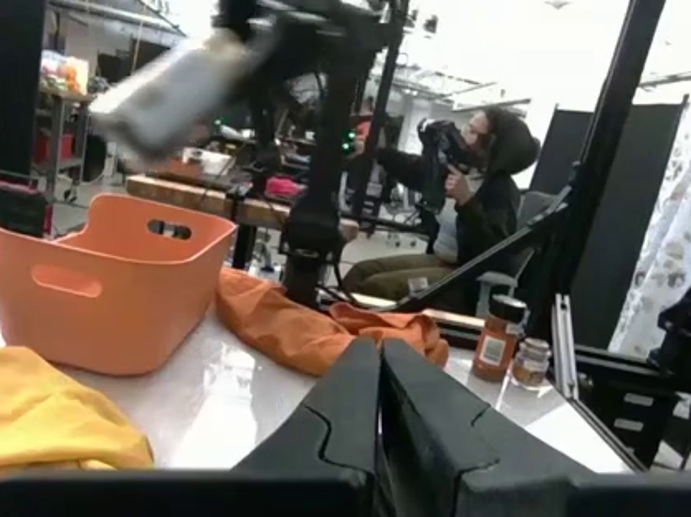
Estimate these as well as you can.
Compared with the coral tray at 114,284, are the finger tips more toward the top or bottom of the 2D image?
bottom
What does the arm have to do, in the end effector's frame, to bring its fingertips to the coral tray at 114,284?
19.4 centimetres to the left, 10.7 centimetres down, 32.1 centimetres forward
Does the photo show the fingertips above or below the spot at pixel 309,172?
below
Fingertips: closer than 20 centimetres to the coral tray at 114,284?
nope
